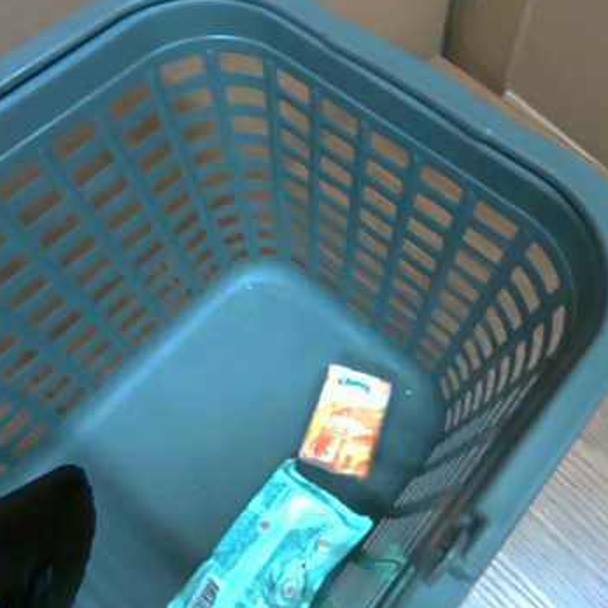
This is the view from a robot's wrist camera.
(1) In the picture, would the grey basket at <209, 205> be moved right or left to get to the orange packet at <342, 437>?
Solution: Right
(2) Should the robot move its gripper left or right to get away from the teal packet at <295, 533>?
Solution: Right
(3) If someone slid the teal packet at <295, 533> over to the grey basket at <209, 205>, would it travel up or down in the frame?
Solution: Up
